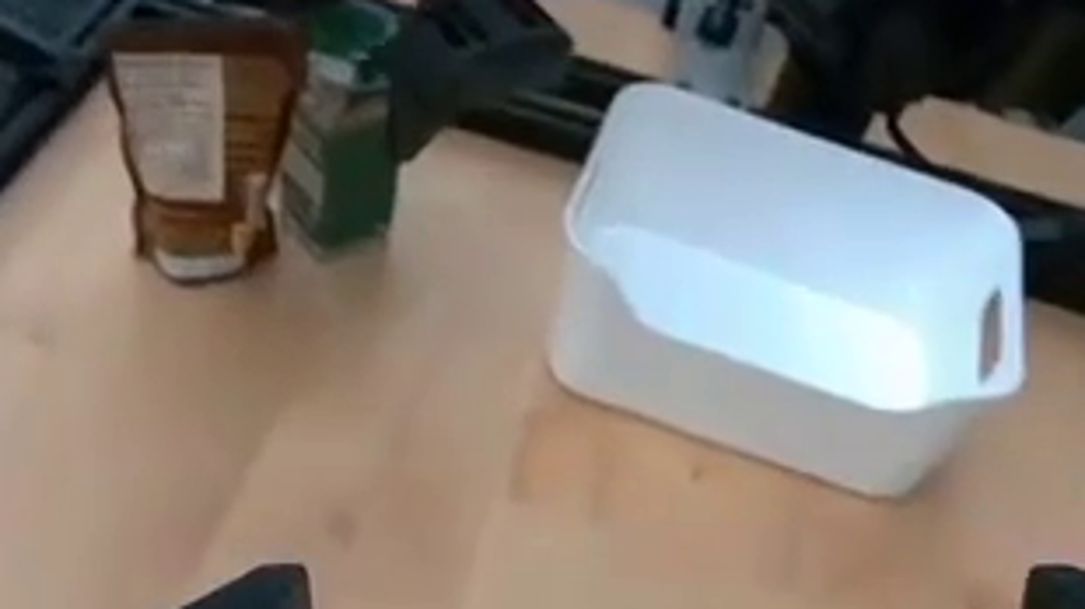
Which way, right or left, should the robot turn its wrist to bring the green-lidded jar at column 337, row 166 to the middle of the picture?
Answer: left
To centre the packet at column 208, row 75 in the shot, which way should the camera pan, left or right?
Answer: left
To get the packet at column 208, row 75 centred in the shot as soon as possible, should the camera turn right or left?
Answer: left
